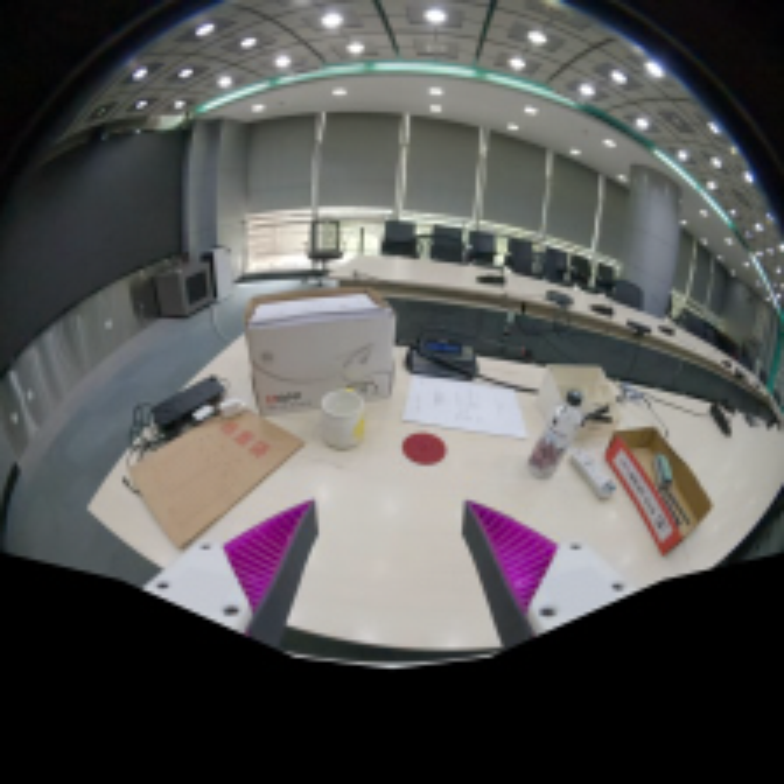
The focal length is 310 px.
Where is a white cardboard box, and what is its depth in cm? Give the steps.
Pixel: (320, 344)
Edges: (249, 357), (395, 339)
Apparent size = √((395 − 249)² + (357 − 339)²) = 147 px
True size ≈ 30.9 cm
Depth = focal length × true size / apparent size = 310 × 30.9 / 147 = 65.2 cm
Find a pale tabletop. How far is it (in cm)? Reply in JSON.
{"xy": [386, 498], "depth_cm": 50.4}
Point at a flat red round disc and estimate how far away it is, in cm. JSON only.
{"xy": [425, 449], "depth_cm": 61.0}
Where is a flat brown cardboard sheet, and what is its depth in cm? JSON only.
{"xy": [211, 474], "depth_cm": 49.0}
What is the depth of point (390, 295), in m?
1.901
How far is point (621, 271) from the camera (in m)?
3.483
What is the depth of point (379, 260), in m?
2.409
